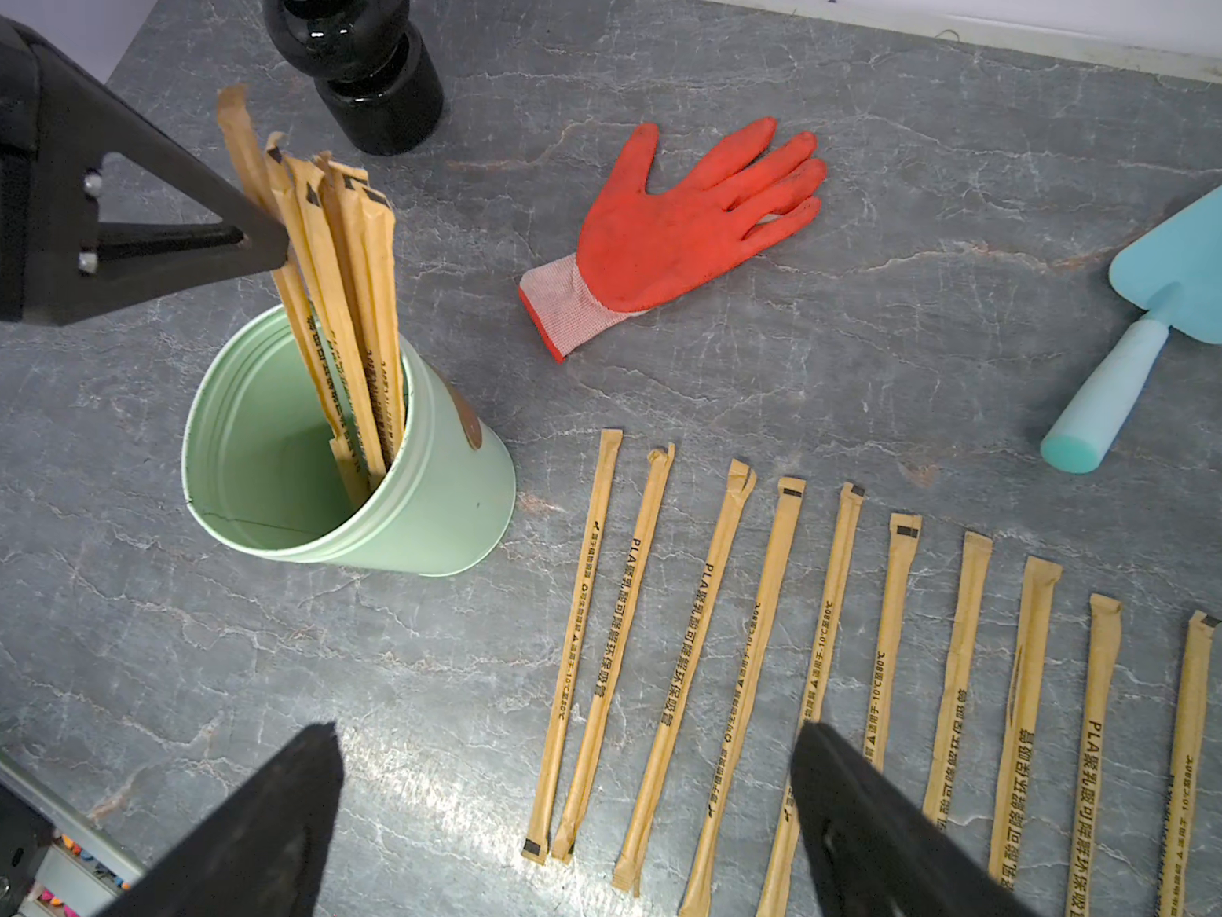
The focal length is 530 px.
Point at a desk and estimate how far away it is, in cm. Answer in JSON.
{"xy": [47, 572], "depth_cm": 40.3}
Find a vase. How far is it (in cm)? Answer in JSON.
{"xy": [381, 82], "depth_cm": 39.2}
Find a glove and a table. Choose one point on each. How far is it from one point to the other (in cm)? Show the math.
Glove: at (683, 211), depth: about 37.2 cm
Table: at (864, 367), depth: about 33.6 cm
Gap in the image plane: about 15.1 cm
Depth gap = 37.2 - 33.6 = 3.6 cm
Straight-line distance = sqrt(gap in the image plane^2 + depth gap^2) = sqrt(15.1^2 + 3.6^2) = 15.5 cm
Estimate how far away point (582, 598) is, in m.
0.331
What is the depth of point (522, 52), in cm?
44.5
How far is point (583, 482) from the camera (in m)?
0.349
